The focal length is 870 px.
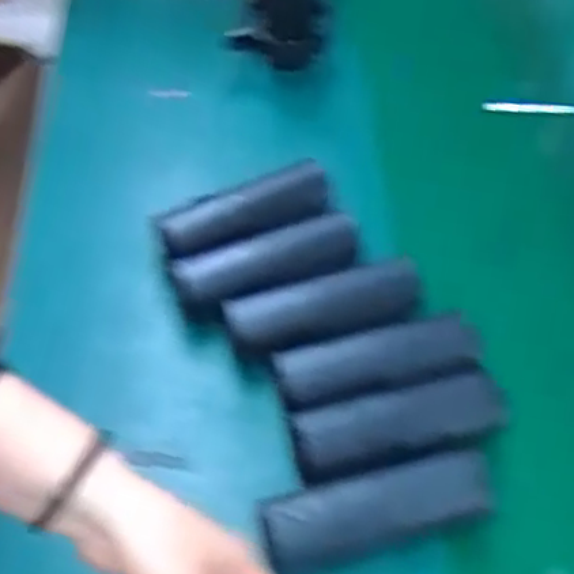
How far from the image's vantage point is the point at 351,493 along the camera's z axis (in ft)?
1.987

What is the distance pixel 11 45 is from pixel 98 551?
1.283m

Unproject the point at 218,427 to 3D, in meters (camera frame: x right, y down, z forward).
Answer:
(-0.054, 0.111, 0.686)

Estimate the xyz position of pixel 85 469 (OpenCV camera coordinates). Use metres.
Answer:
(-0.102, 0.092, 0.441)

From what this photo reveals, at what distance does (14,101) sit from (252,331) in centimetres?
110.7

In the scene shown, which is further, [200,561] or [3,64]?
[3,64]

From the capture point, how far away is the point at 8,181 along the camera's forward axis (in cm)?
166.2

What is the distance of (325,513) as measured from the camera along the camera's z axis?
597mm

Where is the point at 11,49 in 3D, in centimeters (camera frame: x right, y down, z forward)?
(-49.9, -43.0, 155.2)

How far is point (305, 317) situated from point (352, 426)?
0.107 metres

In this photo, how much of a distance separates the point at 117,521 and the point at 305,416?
229 mm

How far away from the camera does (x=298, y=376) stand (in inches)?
26.27

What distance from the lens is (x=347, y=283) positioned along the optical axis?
2.372 ft

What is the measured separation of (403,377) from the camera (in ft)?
2.282

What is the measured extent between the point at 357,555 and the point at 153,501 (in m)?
0.219

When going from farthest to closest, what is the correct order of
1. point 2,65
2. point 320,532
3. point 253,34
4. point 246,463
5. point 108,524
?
point 2,65, point 253,34, point 246,463, point 320,532, point 108,524

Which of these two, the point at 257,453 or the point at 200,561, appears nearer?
the point at 200,561

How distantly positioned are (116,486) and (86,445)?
0.026m

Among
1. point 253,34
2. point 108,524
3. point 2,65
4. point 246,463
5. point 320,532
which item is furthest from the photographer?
point 2,65

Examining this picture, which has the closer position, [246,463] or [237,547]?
[237,547]

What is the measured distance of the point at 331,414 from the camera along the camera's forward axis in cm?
64.4

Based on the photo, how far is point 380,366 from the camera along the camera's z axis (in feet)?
2.263

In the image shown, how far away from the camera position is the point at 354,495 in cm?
60.5
